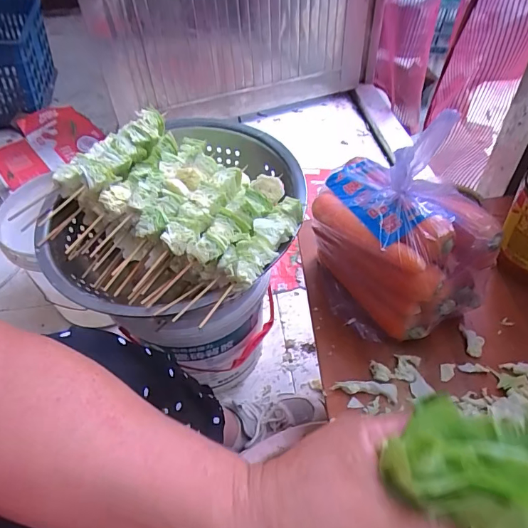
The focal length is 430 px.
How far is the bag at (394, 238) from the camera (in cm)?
49.1
